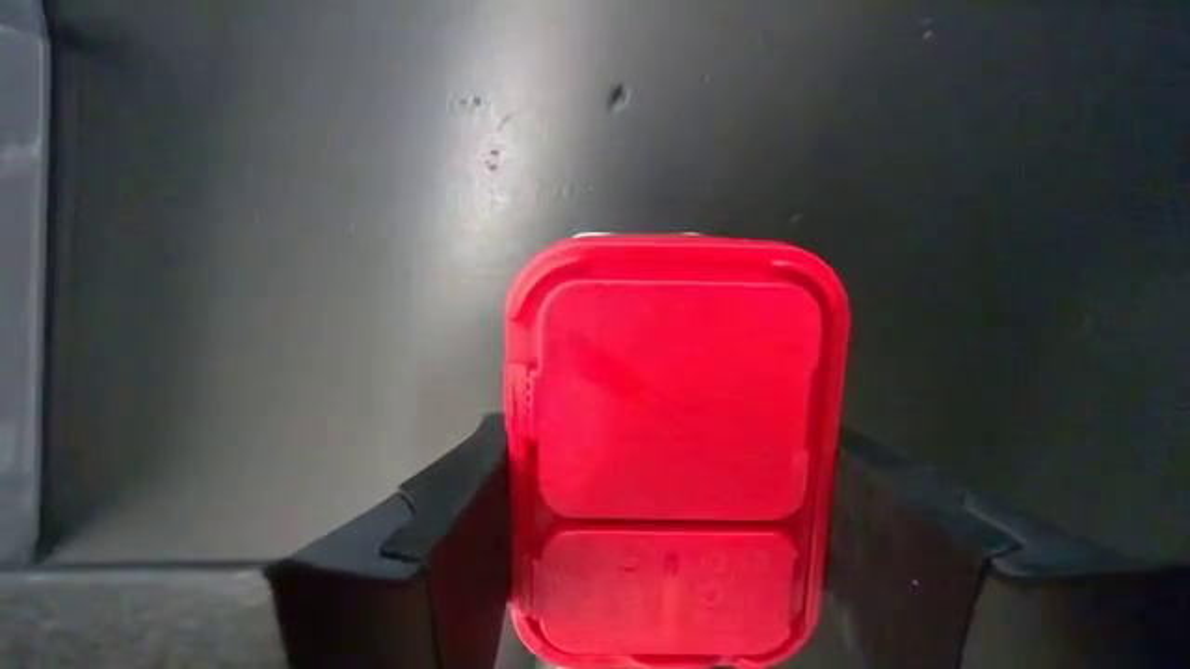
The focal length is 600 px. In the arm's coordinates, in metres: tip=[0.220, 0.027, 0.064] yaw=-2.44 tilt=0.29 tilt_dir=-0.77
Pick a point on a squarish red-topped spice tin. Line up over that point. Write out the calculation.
Squarish red-topped spice tin: at (674, 398)
Where the gripper would land: (656, 445)
Offset right in the picture ≈ 0.002 m
Offset up in the picture ≈ 0.013 m
Picture right, in the arm's axes = (cos(yaw), sin(yaw)) = (cos(-2.44), sin(-2.44)) = (-0.764, -0.645)
Picture up, in the arm's axes = (-sin(yaw), cos(yaw)) = (0.645, -0.764)
Move = offset right × picture right + offset up × picture up = 0.002 × (-0.764, -0.645) + 0.013 × (0.645, -0.764) = (0.007, -0.011) m
Target = tip + move = (0.220, 0.027) + (0.007, -0.011) = (0.227, 0.016) m
Distance to move = √(0.007² + (-0.011)²) = 0.013 m
Lined up before moving (within 0.02 m)? 0.013 < 0.02, so yes
